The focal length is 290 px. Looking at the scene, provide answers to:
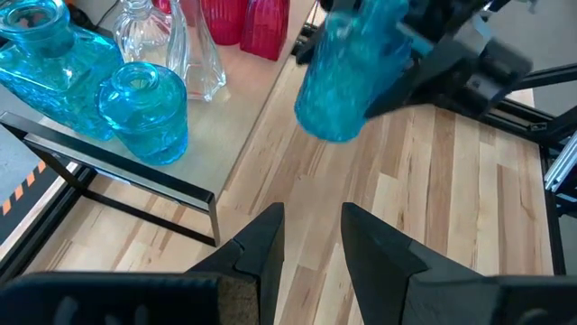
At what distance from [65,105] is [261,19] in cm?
22.1

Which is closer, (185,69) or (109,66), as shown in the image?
(109,66)

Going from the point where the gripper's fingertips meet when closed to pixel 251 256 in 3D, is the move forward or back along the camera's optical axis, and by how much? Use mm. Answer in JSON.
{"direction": "back", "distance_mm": 44}

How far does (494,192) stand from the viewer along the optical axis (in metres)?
0.526

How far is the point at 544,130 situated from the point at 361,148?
1.280 feet

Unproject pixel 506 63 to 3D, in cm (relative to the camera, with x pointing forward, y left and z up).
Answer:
(18.9, -14.1, 6.6)

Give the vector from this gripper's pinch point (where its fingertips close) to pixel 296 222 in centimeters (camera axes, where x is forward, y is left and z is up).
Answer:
(33.2, 0.1, -6.7)

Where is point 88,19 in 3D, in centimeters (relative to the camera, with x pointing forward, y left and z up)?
(159.5, 111.3, 80.5)

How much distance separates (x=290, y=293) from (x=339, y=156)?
23.5cm

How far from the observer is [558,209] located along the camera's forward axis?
0.532 m

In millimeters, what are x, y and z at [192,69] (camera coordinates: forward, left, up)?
(314, 106, 104)

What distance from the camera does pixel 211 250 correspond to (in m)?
0.403

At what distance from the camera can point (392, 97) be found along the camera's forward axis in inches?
7.99

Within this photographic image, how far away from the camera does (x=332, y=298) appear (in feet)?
1.316

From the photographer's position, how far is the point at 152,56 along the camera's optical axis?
32.2 cm

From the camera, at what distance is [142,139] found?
24.1 cm

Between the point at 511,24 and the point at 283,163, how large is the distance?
2811mm

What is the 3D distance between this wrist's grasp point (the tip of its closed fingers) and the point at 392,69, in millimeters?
126

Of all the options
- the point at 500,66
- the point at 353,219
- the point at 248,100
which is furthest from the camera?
the point at 248,100

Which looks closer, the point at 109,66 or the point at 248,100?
the point at 109,66

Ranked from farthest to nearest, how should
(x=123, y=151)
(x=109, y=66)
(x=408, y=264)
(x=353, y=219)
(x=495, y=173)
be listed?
(x=495, y=173), (x=123, y=151), (x=109, y=66), (x=353, y=219), (x=408, y=264)

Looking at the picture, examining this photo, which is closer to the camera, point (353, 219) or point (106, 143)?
point (353, 219)

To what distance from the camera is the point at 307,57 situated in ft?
0.720

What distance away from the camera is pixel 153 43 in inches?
12.40

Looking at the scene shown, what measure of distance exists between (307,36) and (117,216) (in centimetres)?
48.4

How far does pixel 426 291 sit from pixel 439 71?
0.189 metres

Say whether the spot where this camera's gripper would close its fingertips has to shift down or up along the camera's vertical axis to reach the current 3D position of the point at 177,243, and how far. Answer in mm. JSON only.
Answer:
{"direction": "down", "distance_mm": 88}
